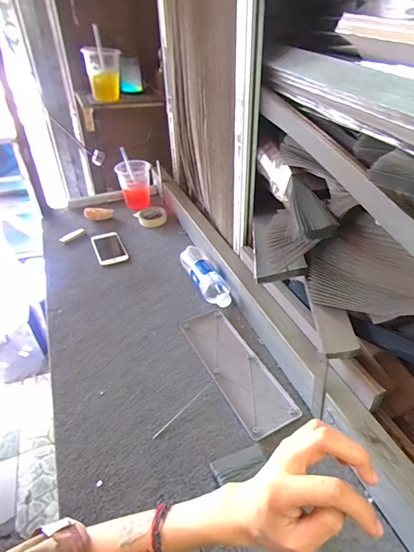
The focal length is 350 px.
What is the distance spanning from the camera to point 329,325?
1.850 feet

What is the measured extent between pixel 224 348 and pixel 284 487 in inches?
19.58

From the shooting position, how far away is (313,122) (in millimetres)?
550

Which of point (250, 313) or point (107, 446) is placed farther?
point (250, 313)

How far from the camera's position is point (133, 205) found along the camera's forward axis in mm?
1297

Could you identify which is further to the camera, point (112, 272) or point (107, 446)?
point (112, 272)

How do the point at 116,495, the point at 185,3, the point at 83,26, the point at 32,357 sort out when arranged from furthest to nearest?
the point at 32,357 > the point at 83,26 > the point at 185,3 > the point at 116,495

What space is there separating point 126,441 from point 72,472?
88mm

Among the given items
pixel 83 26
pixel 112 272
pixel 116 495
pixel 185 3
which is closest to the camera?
pixel 116 495

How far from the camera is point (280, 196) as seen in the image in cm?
64.6

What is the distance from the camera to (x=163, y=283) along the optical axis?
0.918 m

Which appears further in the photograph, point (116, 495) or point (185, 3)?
point (185, 3)

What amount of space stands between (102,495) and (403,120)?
2.052 feet

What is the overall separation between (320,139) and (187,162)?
598mm

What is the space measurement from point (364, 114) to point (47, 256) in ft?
2.961

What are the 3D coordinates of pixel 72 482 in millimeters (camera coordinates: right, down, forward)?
(-204, 311, 529)

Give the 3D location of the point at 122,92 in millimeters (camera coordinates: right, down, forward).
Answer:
(-297, -645, 1235)

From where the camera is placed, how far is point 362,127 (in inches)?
17.63

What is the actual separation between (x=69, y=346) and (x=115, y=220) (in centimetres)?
61.5

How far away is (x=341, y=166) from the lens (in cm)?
46.8

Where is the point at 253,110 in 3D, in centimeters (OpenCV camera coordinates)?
(8.6, -30.3, 64.2)

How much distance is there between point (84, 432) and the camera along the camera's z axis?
59.2cm

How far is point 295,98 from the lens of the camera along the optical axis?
567 mm
